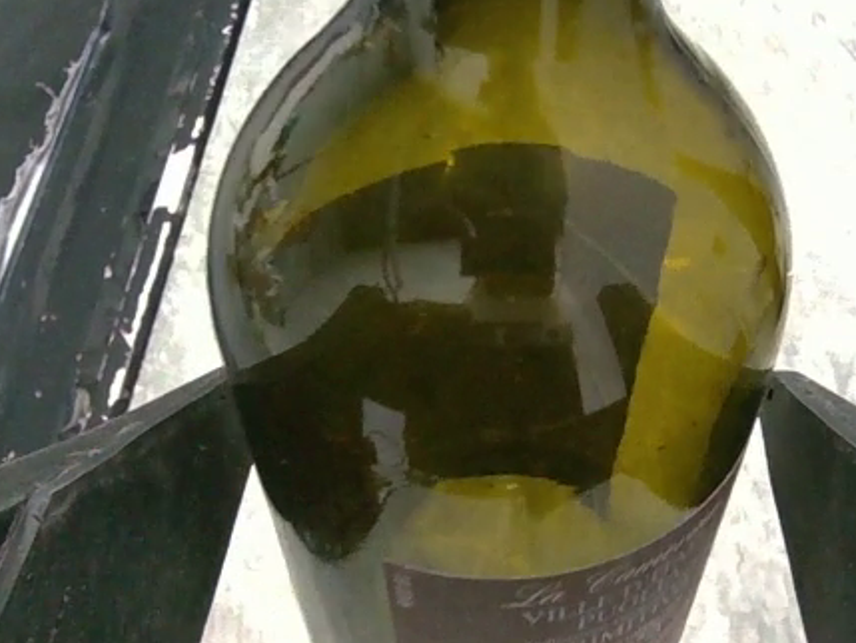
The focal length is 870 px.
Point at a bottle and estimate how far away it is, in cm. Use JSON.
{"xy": [501, 226], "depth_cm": 8.8}
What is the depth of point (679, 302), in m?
0.10
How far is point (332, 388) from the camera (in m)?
0.10
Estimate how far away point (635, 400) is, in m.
0.10
